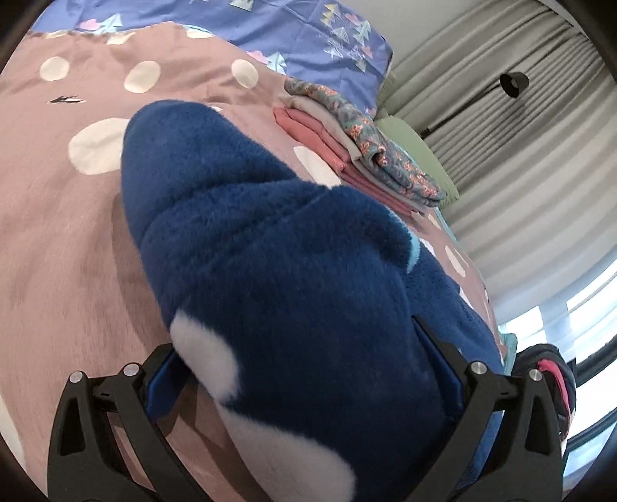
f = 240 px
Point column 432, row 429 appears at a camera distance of 5.3 cm.
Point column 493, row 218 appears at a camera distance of 88.8 cm.
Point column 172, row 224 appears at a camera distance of 7.2 cm.
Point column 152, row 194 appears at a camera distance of 7.5 cm.
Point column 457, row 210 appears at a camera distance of 101.0 cm.
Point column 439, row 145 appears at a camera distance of 100.6 cm.
